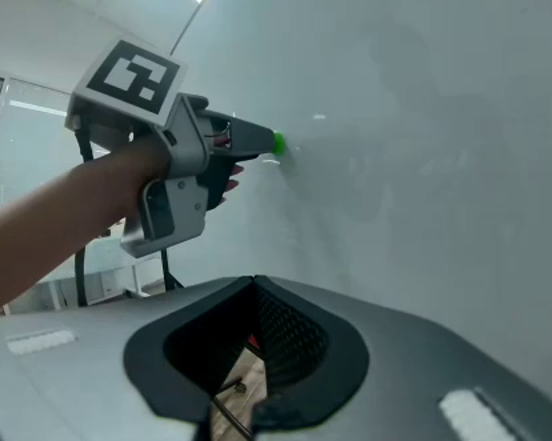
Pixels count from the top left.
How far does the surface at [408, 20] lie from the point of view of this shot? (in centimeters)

I'd say 11cm.

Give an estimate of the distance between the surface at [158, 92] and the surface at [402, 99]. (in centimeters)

I get 19cm.

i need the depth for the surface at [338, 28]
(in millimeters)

It's about 154mm away.

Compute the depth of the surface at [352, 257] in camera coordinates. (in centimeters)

That's 20cm.

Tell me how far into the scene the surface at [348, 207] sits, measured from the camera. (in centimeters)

Depth: 20cm.

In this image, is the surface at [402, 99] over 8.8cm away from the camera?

Yep

